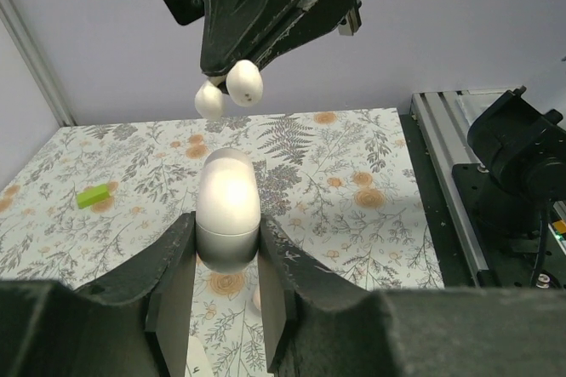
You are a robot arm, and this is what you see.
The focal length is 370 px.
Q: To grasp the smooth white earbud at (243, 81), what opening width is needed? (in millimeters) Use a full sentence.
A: To fit around the smooth white earbud at (243, 81), the fingers should spread 13 mm.
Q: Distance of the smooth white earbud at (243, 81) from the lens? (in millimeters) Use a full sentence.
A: The smooth white earbud at (243, 81) lies at roughly 136 mm from the camera.
